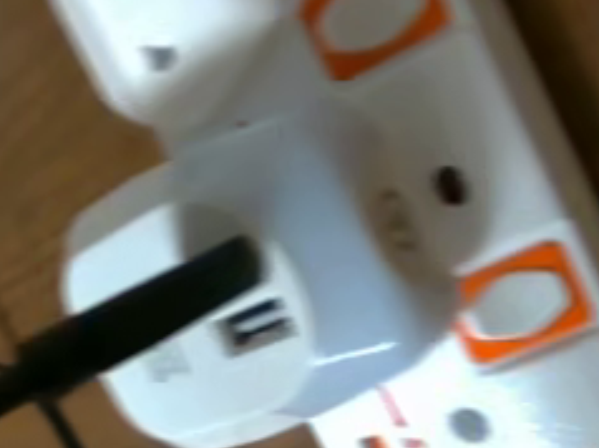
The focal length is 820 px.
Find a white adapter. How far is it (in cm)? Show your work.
Pixel: (343, 315)
Edge pixels: (187, 149), (319, 413)
Span in pixels = √((319 - 187)² + (413 - 149)²) = 295 px
Real span ≈ 4.6 cm
Depth = focal length · real span / span in pixels = 820 · 4.6 / 295 = 12.8 cm
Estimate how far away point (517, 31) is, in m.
0.144
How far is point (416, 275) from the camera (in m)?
0.118
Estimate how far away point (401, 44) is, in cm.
13.3
